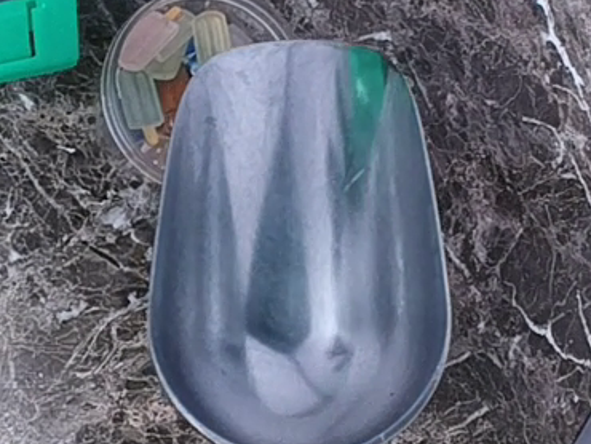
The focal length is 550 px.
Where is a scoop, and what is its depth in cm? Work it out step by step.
Location: (301, 291)
Opposite edges: (150, 326), (446, 296)
Apparent size = √((446 − 150)² + (326 − 296)²) = 298 px
Actual size ≈ 5.6 cm
Distance from the camera = focal length × actual size ÷ apparent size = 550 × 5.6 ÷ 298 = 10.3 cm
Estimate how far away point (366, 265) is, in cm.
10.9
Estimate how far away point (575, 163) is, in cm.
39.7
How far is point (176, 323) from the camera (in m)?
0.099
